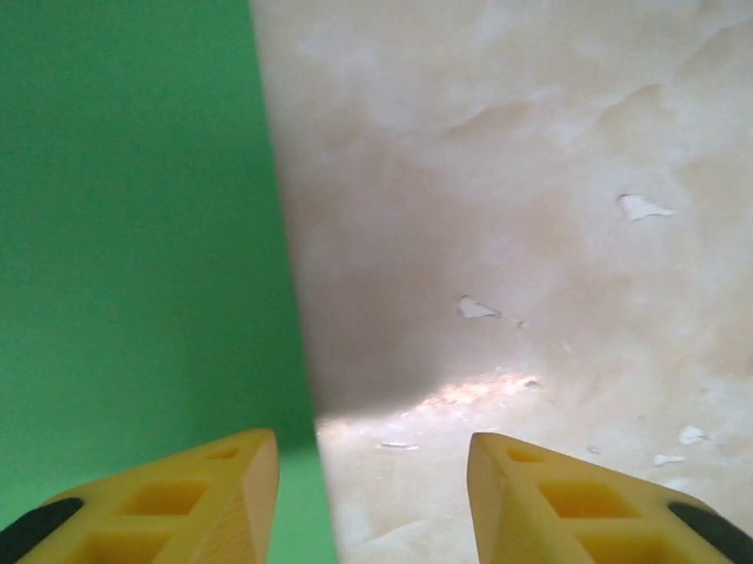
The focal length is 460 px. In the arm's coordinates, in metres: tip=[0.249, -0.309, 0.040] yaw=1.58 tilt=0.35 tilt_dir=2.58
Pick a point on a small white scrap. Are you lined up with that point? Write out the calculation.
Small white scrap: pixel (633, 205)
Where the gripper would land: (352, 401)
Gap right in the image ~ 0.074 m
Gap up in the image ~ 0.051 m
Image right, in the arm's axes = (cos(yaw), sin(yaw)) = (cos(1.58), sin(1.58)) = (-0.009, 1.000)
Image up, in the arm's axes = (-sin(yaw), cos(yaw)) = (-1.000, -0.009)
Move = gap right * image right + gap up * image up = 0.074 * (-0.009, 1.000) + 0.051 * (-1.000, -0.009) = (-0.052, 0.074) m
New position = tip + move = (0.249, -0.309) + (-0.052, 0.074) = (0.197, -0.235) m
Distance to move = sqrt((-0.052)**2 + 0.074**2) = 0.090 m
Lined up (within 0.02 m)? 0.090 >= 0.02, so no
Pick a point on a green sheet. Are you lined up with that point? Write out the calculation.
Green sheet: pixel (150, 340)
Where the gripper would land: (352, 401)
Gap right in the image ~ -0.049 m
Gap up in the image ~ 0.018 m
Image right, in the arm's axes = (cos(yaw), sin(yaw)) = (cos(1.58), sin(1.58)) = (-0.009, 1.000)
Image up, in the arm's axes = (-sin(yaw), cos(yaw)) = (-1.000, -0.009)
Move = gap right * image right + gap up * image up = -0.049 * (-0.009, 1.000) + 0.018 * (-1.000, -0.009) = (-0.018, -0.049) m
New position = tip + move = (0.249, -0.309) + (-0.018, -0.049) = (0.231, -0.358) m
Distance to move = sqrt((-0.018)**2 + (-0.049)**2) = 0.052 m
Lined up (within 0.02 m)? 0.052 >= 0.02, so no
